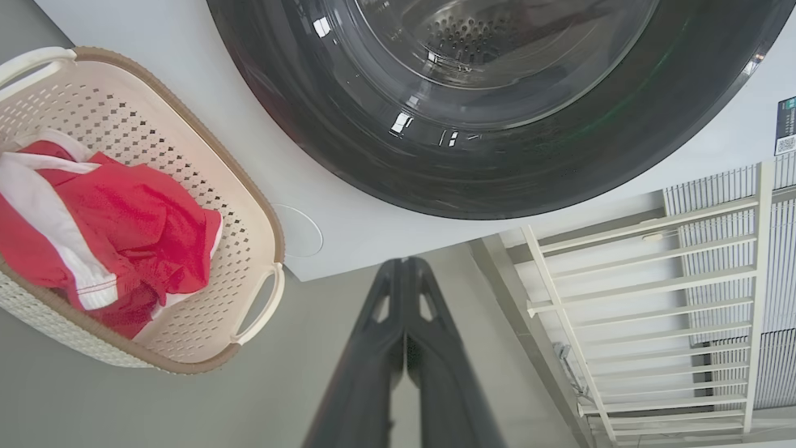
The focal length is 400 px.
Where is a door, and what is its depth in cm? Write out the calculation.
Location: (274, 44)
Opposite edges: (239, 71), (755, 71)
Size in pixels = 755 - 239 = 516 px
Real size ~ 46.1 cm
Depth = focal length * real size / size in pixels = 400 * 46.1 / 516 = 35.7 cm
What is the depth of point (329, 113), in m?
0.41
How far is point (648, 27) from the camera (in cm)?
33.6
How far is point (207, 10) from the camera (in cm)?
38.9
